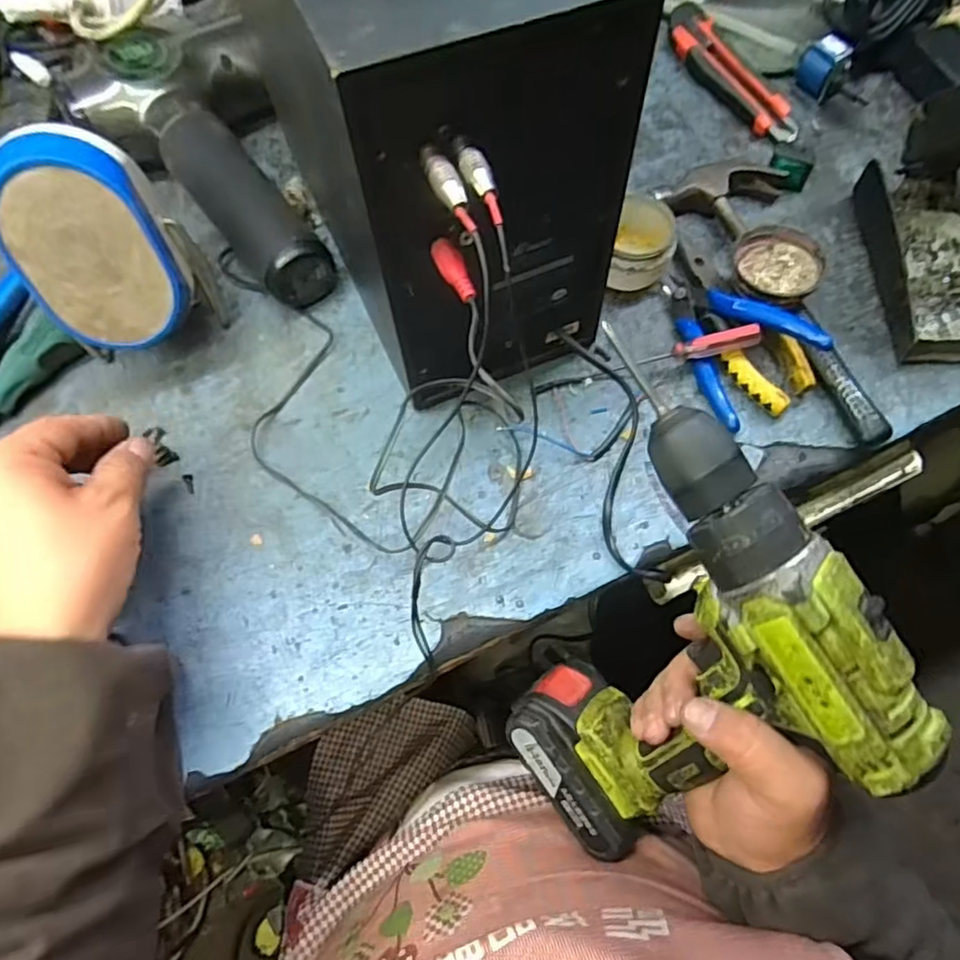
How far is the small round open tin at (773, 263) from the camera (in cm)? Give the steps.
Endpoints: (732, 263), (825, 263)
Actual size ≈ 6.4 cm
Size in the image = 825 - 732 = 93 px
Focal length ≈ 650 px
Depth = focal length × actual size / size in the image = 650 × 6.4 / 93 = 44.7 cm
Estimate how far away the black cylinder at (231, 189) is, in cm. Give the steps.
Endpoints: (157, 100), (320, 301)
Actual size ≈ 18.0 cm
Size in the image = √((320 - 157)² + (301 - 100)²) = 259 px
Depth = focal length × actual size / size in the image = 650 × 18.0 / 259 = 45.2 cm
